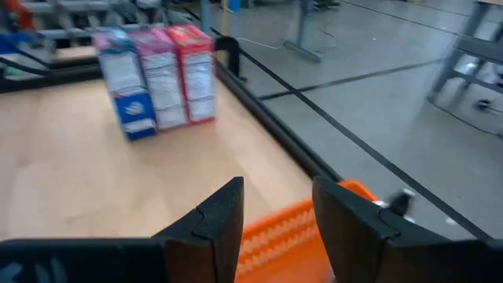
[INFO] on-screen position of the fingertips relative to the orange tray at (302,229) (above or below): above
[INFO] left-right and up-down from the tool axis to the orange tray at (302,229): right: 33 millimetres / down: 91 millimetres
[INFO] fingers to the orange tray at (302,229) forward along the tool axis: 83 millimetres
